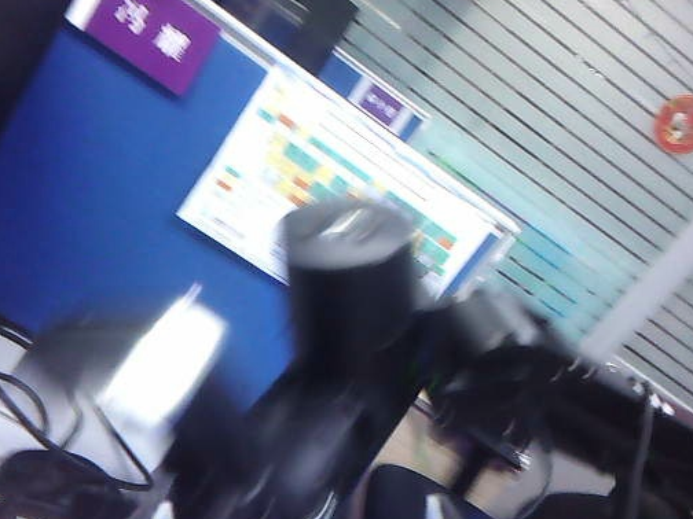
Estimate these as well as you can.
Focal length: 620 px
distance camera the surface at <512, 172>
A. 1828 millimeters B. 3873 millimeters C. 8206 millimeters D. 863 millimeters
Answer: A. 1828 millimeters
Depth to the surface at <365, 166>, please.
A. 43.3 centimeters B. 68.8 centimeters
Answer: B. 68.8 centimeters
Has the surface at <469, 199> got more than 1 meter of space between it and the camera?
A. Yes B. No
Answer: B. No
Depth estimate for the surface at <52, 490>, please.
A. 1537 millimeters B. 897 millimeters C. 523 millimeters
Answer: C. 523 millimeters
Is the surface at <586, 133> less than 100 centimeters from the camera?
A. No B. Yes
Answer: A. No
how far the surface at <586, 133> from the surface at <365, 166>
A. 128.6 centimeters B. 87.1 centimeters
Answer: A. 128.6 centimeters
